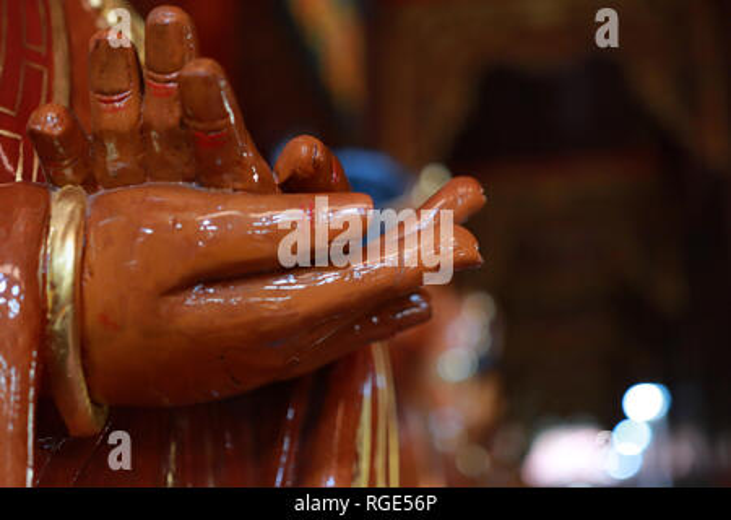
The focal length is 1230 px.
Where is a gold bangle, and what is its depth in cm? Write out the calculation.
Pixel: (69, 312)
Edges: (62, 189), (78, 436)
Size in the image = √((78 − 62)² + (436 − 189)²) = 248 px
Physical size ≈ 7.2 cm
Depth = focal length × physical size / size in the image = 1230 × 7.2 / 248 = 35.7 cm
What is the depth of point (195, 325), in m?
0.36
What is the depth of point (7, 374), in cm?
34.5
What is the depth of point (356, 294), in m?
0.37
